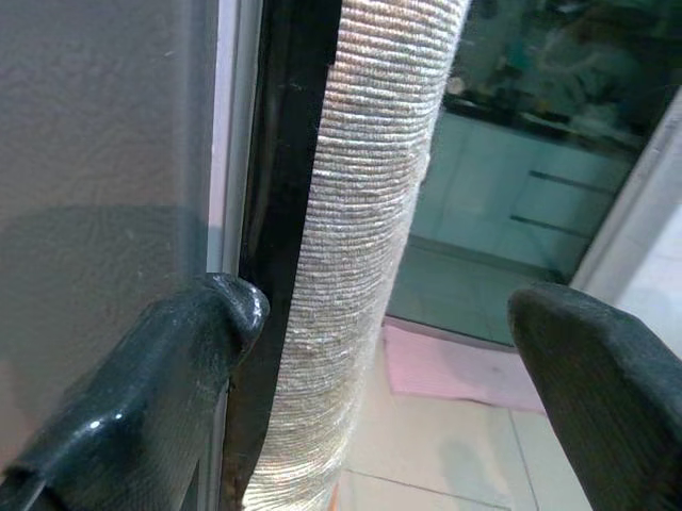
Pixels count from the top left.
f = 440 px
Of pixel (274,467) and pixel (142,138), the one farther from the camera is pixel (274,467).
Seen from the camera, pixel (631,375) lies at a depth of 6.3 cm.
From where the picture was taken, pixel (287,130) is about 9.2 cm away.
